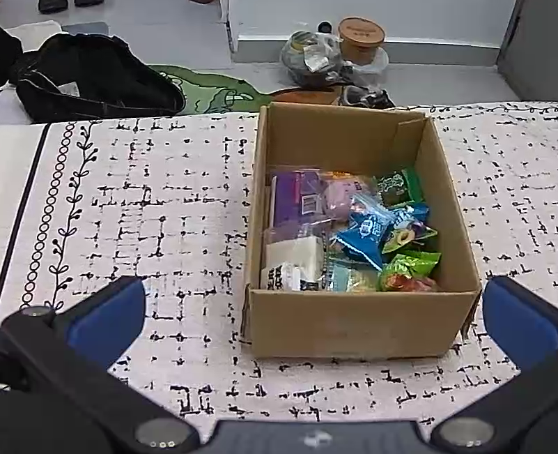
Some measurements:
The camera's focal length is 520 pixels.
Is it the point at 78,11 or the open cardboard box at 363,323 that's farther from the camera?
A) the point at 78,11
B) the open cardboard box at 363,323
A
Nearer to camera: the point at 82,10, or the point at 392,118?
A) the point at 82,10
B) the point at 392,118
B
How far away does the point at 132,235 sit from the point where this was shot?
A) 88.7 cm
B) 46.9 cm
B
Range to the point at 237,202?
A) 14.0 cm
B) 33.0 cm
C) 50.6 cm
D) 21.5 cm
C
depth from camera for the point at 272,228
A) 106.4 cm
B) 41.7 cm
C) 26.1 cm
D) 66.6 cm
B
